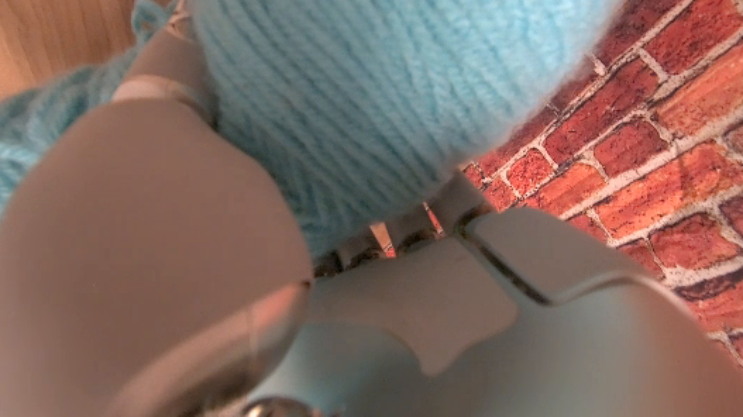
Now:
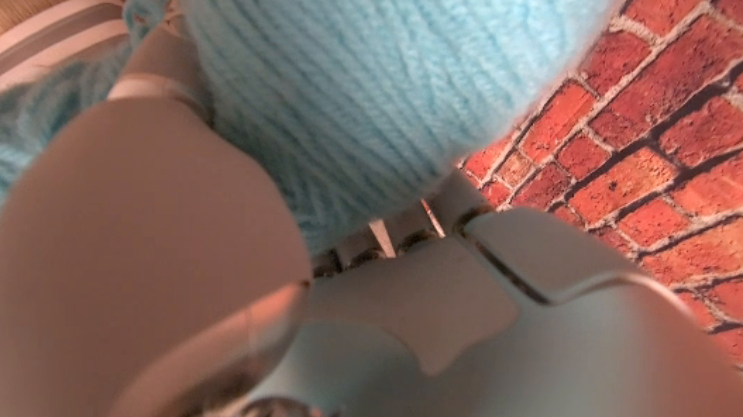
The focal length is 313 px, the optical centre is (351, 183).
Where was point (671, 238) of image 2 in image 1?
out of view
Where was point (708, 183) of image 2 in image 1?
out of view
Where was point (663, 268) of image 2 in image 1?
out of view
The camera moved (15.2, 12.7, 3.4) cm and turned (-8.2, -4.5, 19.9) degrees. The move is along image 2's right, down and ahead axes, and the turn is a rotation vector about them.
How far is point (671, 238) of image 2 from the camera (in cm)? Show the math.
In image 1: out of view, so can't triangulate
Depth by eye ≈ 48.8 cm
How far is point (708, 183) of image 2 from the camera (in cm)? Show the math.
In image 1: out of view, so can't triangulate
Depth by eye ≈ 41.9 cm
